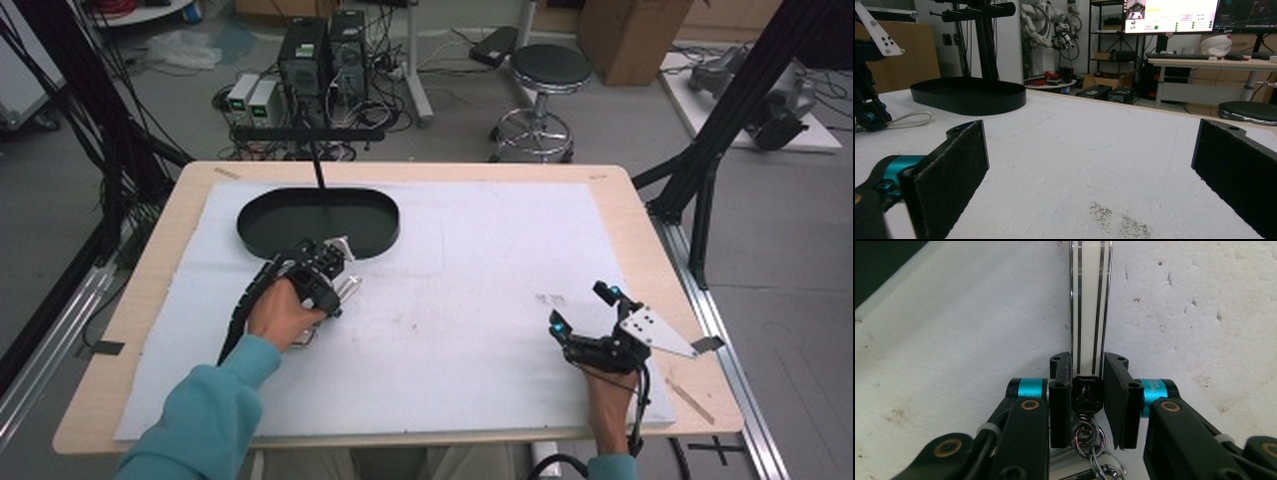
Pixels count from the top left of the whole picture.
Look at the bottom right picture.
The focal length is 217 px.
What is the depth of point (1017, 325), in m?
0.110
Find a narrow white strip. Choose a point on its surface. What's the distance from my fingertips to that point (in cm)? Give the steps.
Where the fingertips would meet: pixel (1084, 374), depth ≈ 11.4 cm
Narrow white strip: pixel (1089, 305), depth ≈ 9.0 cm
Ahead = object depth − fingertip depth = 9.0 − 11.4 = -2.4 cm
Right of the fingertips ≈ 0.0 cm
Down from the fingertips ≈ -3.1 cm
Straight-line distance = √(ahead² + right² + down²) = √((-2.4)² + 0.0² + (-3.1)²) = 3.9 cm
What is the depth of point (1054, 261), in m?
0.106
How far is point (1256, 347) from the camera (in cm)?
10.5
